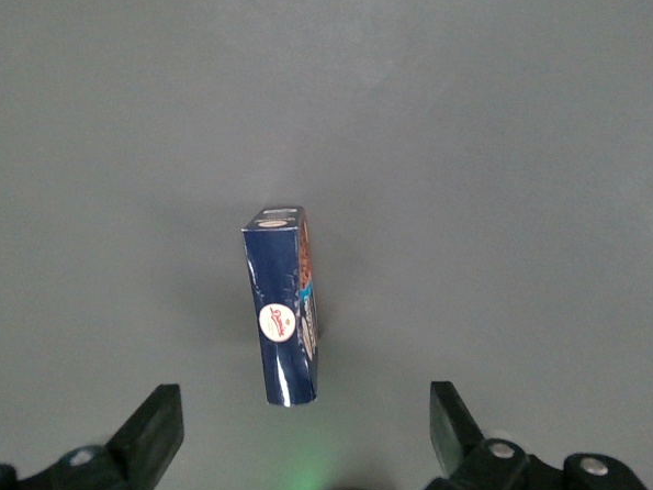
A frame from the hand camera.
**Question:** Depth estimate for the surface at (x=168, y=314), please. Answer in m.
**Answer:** That's 0.483m.

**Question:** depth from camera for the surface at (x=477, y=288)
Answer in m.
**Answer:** The depth is 0.458m.

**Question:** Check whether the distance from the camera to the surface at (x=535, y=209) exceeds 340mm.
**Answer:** yep

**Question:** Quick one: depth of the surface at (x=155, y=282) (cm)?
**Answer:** Approximately 47.1cm.

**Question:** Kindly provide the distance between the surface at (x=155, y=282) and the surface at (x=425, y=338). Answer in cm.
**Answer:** It comes to 30.7cm.

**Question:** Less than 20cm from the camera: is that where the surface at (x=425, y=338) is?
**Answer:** nope

